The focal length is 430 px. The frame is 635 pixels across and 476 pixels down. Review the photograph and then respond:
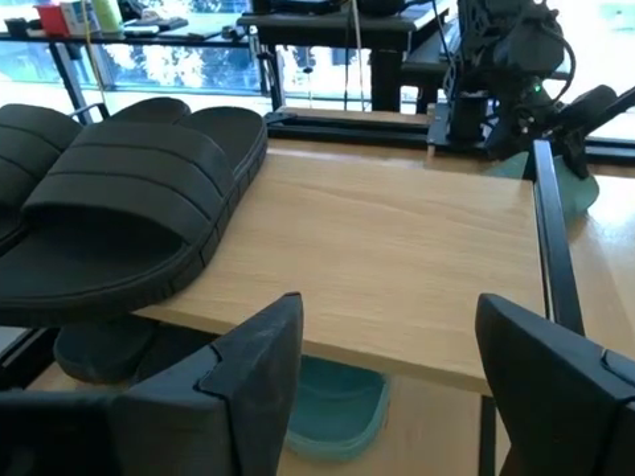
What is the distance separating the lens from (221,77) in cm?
309.5

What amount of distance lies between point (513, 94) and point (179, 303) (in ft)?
1.654

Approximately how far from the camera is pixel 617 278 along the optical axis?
0.442 m

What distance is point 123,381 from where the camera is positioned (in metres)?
0.362

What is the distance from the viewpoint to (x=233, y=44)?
5.887 ft

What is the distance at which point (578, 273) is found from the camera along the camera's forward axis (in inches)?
17.79

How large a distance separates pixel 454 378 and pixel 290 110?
2.413 ft

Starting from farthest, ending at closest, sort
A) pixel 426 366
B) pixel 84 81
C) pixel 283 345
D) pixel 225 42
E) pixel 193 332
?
1. pixel 84 81
2. pixel 225 42
3. pixel 193 332
4. pixel 426 366
5. pixel 283 345

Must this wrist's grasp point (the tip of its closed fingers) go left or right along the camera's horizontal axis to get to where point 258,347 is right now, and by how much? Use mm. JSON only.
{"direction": "left", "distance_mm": 27}

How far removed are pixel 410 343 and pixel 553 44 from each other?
17.75 inches

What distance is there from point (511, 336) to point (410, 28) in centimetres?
102.2

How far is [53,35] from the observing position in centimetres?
209.4

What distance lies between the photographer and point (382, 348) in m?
0.199

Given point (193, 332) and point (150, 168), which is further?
point (193, 332)

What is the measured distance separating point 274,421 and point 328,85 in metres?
2.945

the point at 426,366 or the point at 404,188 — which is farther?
the point at 404,188

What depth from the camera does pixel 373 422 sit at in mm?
303

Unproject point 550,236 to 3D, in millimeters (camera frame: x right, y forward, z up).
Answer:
(115, 204, 1)

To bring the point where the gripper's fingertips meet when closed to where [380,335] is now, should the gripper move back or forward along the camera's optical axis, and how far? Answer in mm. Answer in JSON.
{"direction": "forward", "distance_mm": 98}

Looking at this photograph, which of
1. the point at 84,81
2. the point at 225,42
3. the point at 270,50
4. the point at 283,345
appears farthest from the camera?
the point at 84,81

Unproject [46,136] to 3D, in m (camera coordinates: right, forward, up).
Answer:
(-0.168, 0.276, 0.063)

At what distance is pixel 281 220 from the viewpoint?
0.296 m

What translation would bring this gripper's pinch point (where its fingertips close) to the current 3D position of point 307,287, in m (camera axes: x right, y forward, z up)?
(-0.022, 0.129, -0.007)

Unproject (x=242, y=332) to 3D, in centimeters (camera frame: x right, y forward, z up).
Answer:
(-1.4, 8.3, -1.8)

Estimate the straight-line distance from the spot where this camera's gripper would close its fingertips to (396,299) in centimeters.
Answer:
12.1

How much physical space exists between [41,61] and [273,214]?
13.176 ft

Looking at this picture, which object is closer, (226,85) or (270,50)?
(270,50)
